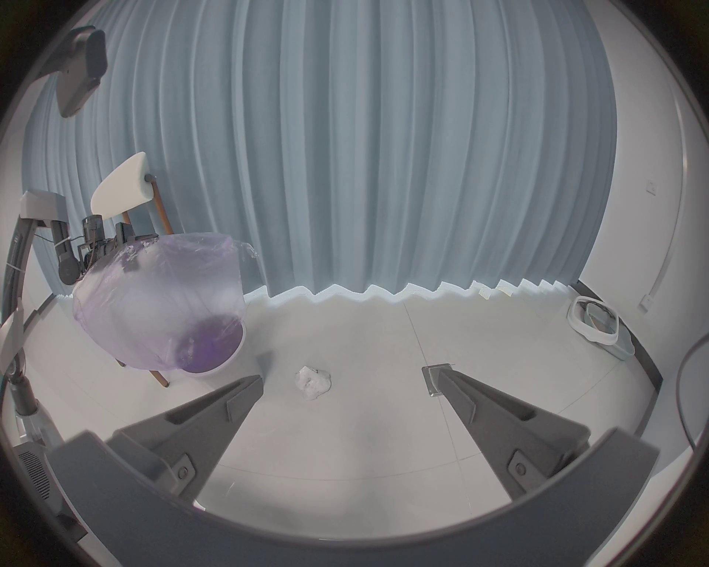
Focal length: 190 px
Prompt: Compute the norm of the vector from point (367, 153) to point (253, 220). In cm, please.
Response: Looks like 49.5 cm.

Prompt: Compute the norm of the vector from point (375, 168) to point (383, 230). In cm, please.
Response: Looks like 25.5 cm.

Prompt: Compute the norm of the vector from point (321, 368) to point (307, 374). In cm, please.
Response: Looks like 10.5 cm.

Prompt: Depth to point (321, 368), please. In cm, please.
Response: About 63.2 cm.

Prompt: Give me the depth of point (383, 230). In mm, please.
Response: Estimated at 786 mm.

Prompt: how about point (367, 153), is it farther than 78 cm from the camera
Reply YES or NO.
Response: NO

